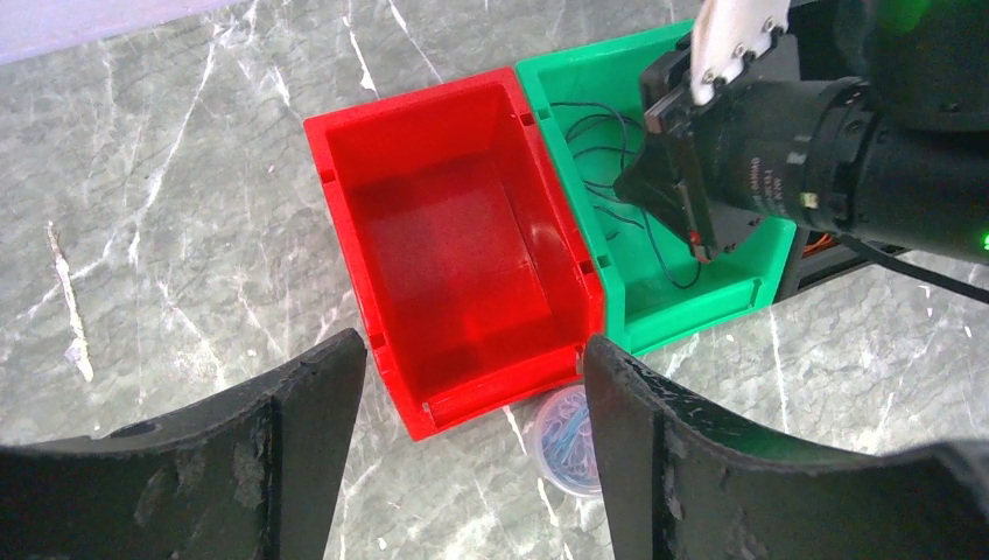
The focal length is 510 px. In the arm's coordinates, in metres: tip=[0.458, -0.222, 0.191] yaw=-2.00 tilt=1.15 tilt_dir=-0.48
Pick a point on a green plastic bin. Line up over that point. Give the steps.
Green plastic bin: pixel (657, 312)
Spot straight below the gripper: (454, 380)
Offset right in the image ≈ 0.118 m
Offset up in the image ≈ 0.038 m
Image right, in the arm's axes = (cos(yaw), sin(yaw)) = (cos(-2.00), sin(-2.00)) = (-0.416, -0.909)
Image up, in the arm's axes = (-sin(yaw), cos(yaw)) = (0.909, -0.416)
Move = offset right × image right + offset up × image up = 0.118 × (-0.416, -0.909) + 0.038 × (0.909, -0.416) = (-0.015, -0.123) m
New position = tip + move = (0.458, -0.222) + (-0.015, -0.123) = (0.443, -0.345) m
Distance to move = √((-0.015)² + (-0.123)²) = 0.124 m
Lined up before the move (within 0.02 m)? 0.124 ≥ 0.02, so no
